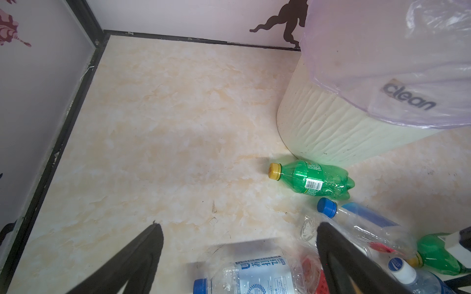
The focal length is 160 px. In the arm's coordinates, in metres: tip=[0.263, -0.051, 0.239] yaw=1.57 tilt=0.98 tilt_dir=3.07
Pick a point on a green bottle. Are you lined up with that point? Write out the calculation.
Green bottle: at (313, 179)
Going straight down, the gripper lands at: (222, 237)
Error right in the image ≈ 0.162 m
Error up in the image ≈ 0.086 m
Image right, in the arm's axes = (cos(yaw), sin(yaw)) = (cos(1.57), sin(1.57)) = (0.001, 1.000)
Image up, in the arm's axes = (-sin(yaw), cos(yaw)) = (-1.000, 0.001)
Move = error right × image right + error up × image up = 0.162 × (0.001, 1.000) + 0.086 × (-1.000, 0.001) = (-0.086, 0.162) m
New position = tip + move = (0.263, -0.051) + (-0.086, 0.162) = (0.177, 0.111) m
Length of the move = √((-0.086)² + 0.162²) = 0.183 m
Lined up (within 0.02 m)? 0.183 ≥ 0.02, so no
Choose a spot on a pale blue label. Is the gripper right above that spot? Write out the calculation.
Pale blue label: at (355, 208)
Going straight down, the gripper lands at: (222, 237)
Error right in the image ≈ 0.260 m
Error up in the image ≈ 0.043 m
Image right, in the arm's axes = (cos(yaw), sin(yaw)) = (cos(1.57), sin(1.57)) = (0.001, 1.000)
Image up, in the arm's axes = (-sin(yaw), cos(yaw)) = (-1.000, 0.001)
Move = error right × image right + error up × image up = 0.260 × (0.001, 1.000) + 0.043 × (-1.000, 0.001) = (-0.043, 0.260) m
New position = tip + move = (0.263, -0.051) + (-0.043, 0.260) = (0.220, 0.209) m
Length of the move = √((-0.043)² + 0.260²) = 0.264 m
Lined up (within 0.02 m)? 0.264 ≥ 0.02, so no
